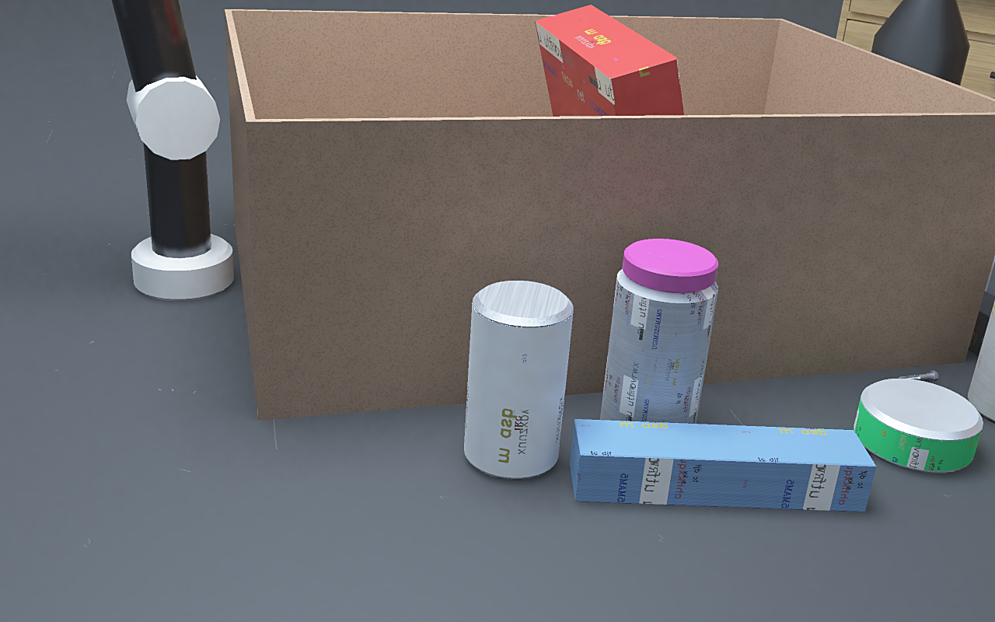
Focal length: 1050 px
| estimated depth of the point at <463, 354> | 78.2 cm |
| direct distance the jar at pixel <660, 333>–the point at <798, 162> | 19.0 cm |
| the box at pixel <720, 466> range from camera | 68.5 cm |
